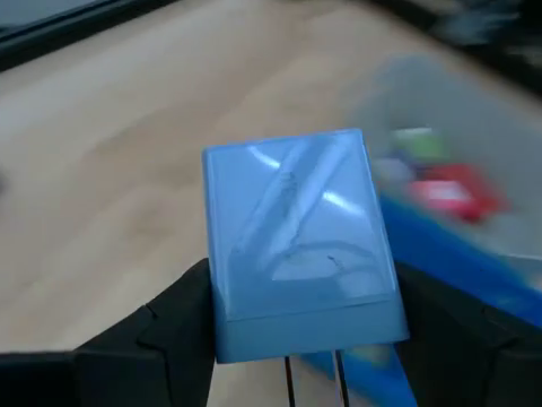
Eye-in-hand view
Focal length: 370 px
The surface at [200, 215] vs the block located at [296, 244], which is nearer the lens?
block located at [296, 244]
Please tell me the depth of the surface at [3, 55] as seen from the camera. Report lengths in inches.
11.8
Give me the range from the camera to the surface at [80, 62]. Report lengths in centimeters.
33.2
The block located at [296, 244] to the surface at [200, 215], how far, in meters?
0.190
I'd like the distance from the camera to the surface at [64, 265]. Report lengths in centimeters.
22.5
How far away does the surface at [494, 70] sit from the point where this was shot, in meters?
0.538
